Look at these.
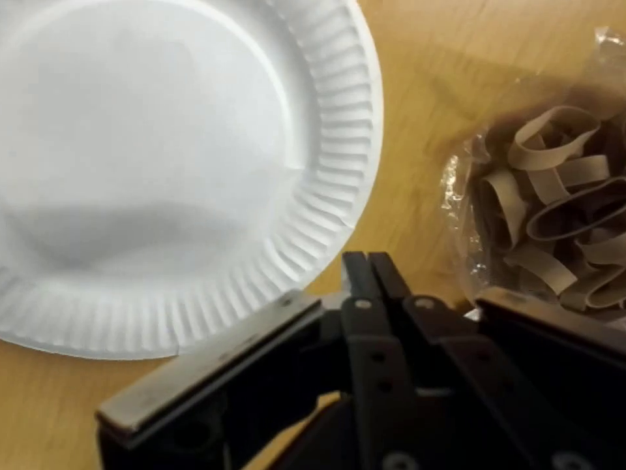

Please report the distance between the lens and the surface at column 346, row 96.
roughly 219mm
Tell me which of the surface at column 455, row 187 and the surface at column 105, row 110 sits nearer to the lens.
the surface at column 105, row 110
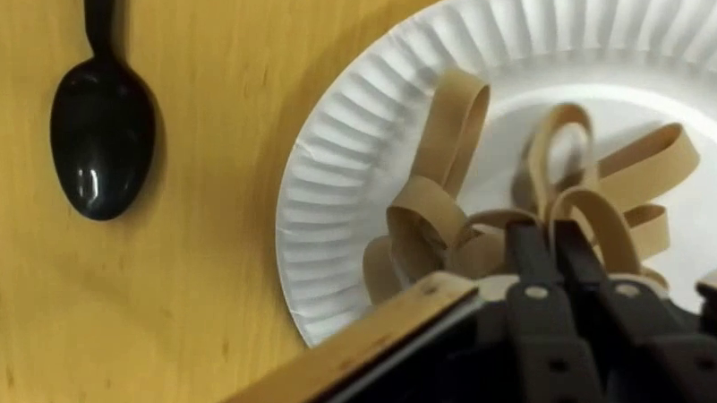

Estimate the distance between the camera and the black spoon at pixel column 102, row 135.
roughly 236mm
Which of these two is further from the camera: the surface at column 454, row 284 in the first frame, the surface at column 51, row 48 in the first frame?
the surface at column 454, row 284 in the first frame
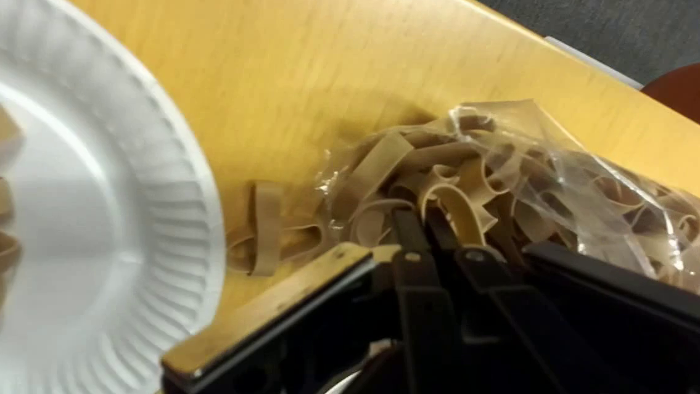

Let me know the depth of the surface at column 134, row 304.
roughly 218mm
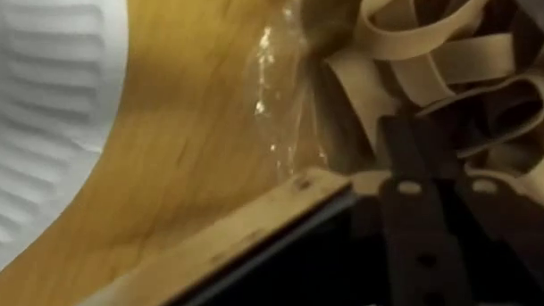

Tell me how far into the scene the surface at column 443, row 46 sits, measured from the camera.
roughly 187mm
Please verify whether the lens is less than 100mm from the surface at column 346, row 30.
no
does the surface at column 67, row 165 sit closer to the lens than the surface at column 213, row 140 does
yes
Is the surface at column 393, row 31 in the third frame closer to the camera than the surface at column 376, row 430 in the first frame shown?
no
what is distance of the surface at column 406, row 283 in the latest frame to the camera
roughly 100mm
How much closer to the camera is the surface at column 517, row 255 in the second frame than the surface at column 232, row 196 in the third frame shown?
78mm
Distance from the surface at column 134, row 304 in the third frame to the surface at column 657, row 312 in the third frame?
roughly 209mm
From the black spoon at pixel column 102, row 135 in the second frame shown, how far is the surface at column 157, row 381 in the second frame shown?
roughly 129mm
